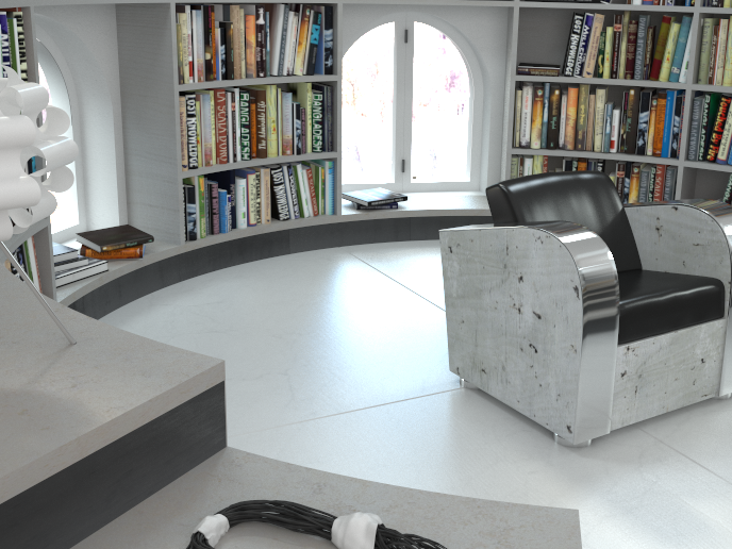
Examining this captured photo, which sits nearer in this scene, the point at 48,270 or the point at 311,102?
the point at 48,270

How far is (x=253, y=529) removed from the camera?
5.02ft

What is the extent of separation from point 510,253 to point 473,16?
2.60 m

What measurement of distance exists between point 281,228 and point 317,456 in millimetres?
2138

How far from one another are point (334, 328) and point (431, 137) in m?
29.0

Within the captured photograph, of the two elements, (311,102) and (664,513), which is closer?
(664,513)

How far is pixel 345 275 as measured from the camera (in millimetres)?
4546

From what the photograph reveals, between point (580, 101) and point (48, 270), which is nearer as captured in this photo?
point (48, 270)

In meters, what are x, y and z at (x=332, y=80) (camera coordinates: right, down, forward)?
(-0.17, -0.98, 4.73)

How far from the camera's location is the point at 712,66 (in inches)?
183

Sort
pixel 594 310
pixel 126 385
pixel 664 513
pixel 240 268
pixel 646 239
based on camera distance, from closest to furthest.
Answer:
pixel 126 385
pixel 664 513
pixel 594 310
pixel 646 239
pixel 240 268

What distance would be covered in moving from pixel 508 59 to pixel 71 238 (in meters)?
2.45

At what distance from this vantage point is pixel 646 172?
492cm

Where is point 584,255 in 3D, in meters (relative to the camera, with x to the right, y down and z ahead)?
(0.64, -0.05, 2.73)

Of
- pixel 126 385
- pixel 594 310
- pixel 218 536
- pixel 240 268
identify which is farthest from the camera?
pixel 240 268

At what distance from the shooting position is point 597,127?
493 centimetres

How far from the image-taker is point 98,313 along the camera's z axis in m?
3.93

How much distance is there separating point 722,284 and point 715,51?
6.61 ft

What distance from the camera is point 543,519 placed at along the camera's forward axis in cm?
156

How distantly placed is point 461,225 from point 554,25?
4.00 feet

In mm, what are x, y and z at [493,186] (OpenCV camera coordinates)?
(444, -307, 3267)

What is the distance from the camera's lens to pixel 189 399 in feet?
5.49

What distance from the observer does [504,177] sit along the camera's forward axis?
5.11 metres
